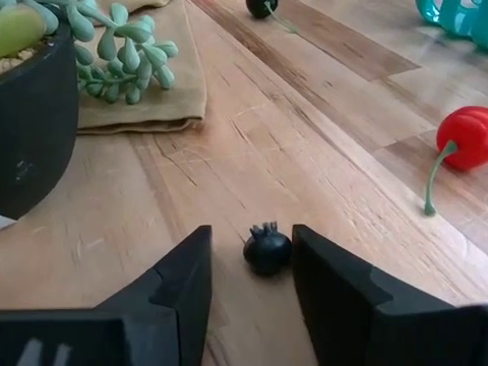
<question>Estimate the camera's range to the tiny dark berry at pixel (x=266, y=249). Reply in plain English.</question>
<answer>The camera sees the tiny dark berry at pixel (x=266, y=249) at a depth of 102 mm.</answer>
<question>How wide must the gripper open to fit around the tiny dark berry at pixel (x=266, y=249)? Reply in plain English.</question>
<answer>The physical width of the tiny dark berry at pixel (x=266, y=249) comes out to 15 mm.</answer>
